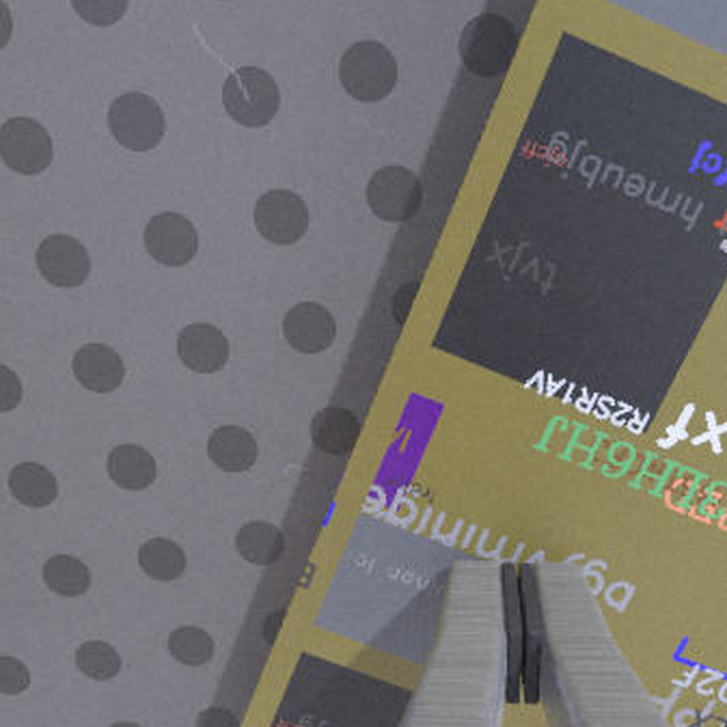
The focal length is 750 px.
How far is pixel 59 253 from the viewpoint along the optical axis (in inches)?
5.97

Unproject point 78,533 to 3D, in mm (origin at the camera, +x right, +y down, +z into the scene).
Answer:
(-60, 36, 168)

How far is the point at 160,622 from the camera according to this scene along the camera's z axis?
172mm

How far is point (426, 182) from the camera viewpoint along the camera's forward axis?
0.138 metres

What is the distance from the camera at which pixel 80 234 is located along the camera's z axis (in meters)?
0.150

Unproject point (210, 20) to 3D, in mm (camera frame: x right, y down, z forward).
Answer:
(-26, -60, 136)

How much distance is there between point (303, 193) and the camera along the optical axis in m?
0.142

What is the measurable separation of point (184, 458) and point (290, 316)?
38 mm

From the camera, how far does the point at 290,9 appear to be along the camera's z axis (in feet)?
0.438

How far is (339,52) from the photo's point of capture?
0.134 metres

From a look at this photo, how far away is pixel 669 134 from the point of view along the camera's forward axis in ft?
0.378

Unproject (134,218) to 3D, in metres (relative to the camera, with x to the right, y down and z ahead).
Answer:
(-0.042, -0.027, 0.148)

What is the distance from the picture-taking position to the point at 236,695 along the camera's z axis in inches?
6.90
